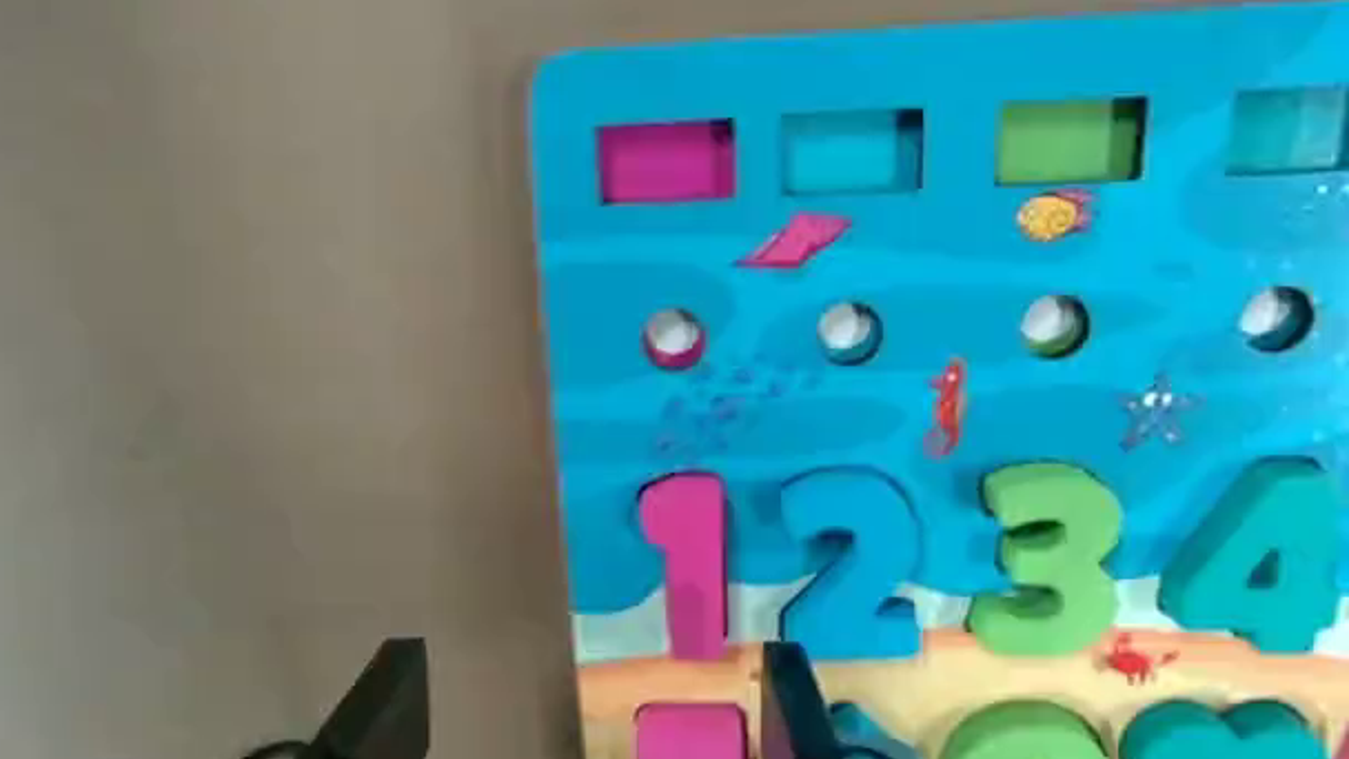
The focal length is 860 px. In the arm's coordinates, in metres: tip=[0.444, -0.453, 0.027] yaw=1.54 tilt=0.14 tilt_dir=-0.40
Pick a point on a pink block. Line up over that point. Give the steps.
Pink block: pixel (691, 744)
Spot straight below the gripper: (604, 639)
Offset right in the image ≈ 0.017 m
Offset up in the image ≈ -0.021 m
Image right, in the arm's axes = (cos(yaw), sin(yaw)) = (cos(1.54), sin(1.54)) = (0.031, 1.000)
Image up, in the arm's axes = (-sin(yaw), cos(yaw)) = (-1.000, 0.031)
Move = offset right × image right + offset up × image up = 0.017 × (0.031, 1.000) + (-0.021) × (-1.000, 0.031) = (0.022, 0.016) m
Goal = tip + move = (0.444, -0.453) + (0.022, 0.016) = (0.466, -0.437) m
Distance to move = √(0.022² + 0.016²) = 0.027 m
Already lined up (within 0.02 m)? 0.027 ≥ 0.02, so no
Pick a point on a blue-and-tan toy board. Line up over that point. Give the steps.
Blue-and-tan toy board: pixel (946, 327)
Spot straight below the gripper: (604, 639)
Offset right in the image ≈ 0.059 m
Offset up in the image ≈ 0.062 m
Image right, in the arm's axes = (cos(yaw), sin(yaw)) = (cos(1.54), sin(1.54)) = (0.031, 1.000)
Image up, in the arm's axes = (-sin(yaw), cos(yaw)) = (-1.000, 0.031)
Move = offset right × image right + offset up × image up = 0.059 × (0.031, 1.000) + 0.062 × (-1.000, 0.031) = (-0.060, 0.061) m
Goal = tip + move = (0.444, -0.453) + (-0.060, 0.061) = (0.384, -0.392) m
Distance to move = √((-0.060)² + 0.061²) = 0.086 m
Already lined up (within 0.02 m)? 0.086 ≥ 0.02, so no
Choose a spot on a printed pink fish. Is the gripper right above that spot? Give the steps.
Printed pink fish: pixel (808, 234)
Spot straight below the gripper: (604, 639)
Offset right in the image ≈ 0.036 m
Offset up in the image ≈ 0.078 m
Image right, in the arm's axes = (cos(yaw), sin(yaw)) = (cos(1.54), sin(1.54)) = (0.031, 1.000)
Image up, in the arm's axes = (-sin(yaw), cos(yaw)) = (-1.000, 0.031)
Move = offset right × image right + offset up × image up = 0.036 × (0.031, 1.000) + 0.078 × (-1.000, 0.031) = (-0.077, 0.038) m
Goal = tip + move = (0.444, -0.453) + (-0.077, 0.038) = (0.367, -0.415) m
Distance to move = √((-0.077)² + 0.038²) = 0.086 m
Lined up (within 0.02 m)? 0.086 ≥ 0.02, so no
